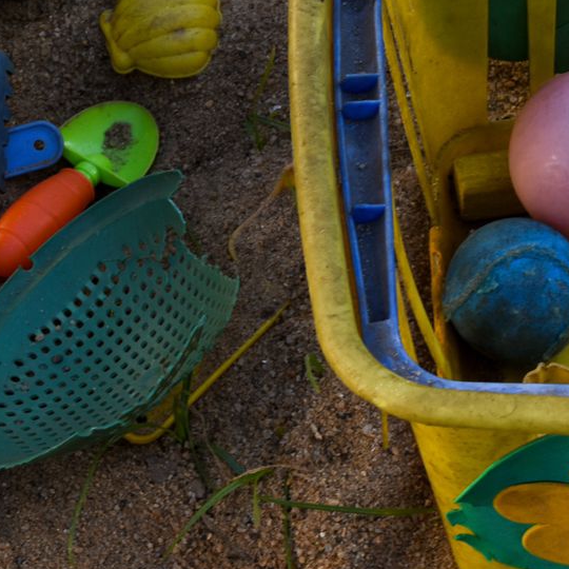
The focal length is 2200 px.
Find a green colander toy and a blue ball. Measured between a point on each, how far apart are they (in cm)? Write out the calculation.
Green colander toy: at (85, 334), depth: about 97.8 cm
Blue ball: at (517, 292), depth: about 90.5 cm
Difference in the image plane: about 17.9 cm
Depth difference = 97.8 - 90.5 = 7.3 cm
Straight-line distance = sqrt(difference in the image plane^2 + depth difference^2) = sqrt(17.9^2 + 7.3^2) = 19.3 cm
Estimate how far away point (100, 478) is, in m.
0.974
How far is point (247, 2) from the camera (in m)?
1.101
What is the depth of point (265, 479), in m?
0.963
